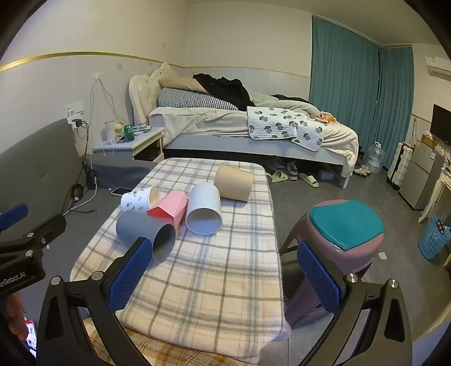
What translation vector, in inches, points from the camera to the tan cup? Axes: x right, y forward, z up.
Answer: 0.7, 15.8, 0.6
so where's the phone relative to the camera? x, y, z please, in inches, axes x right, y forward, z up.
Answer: -22.4, 30.4, -0.6
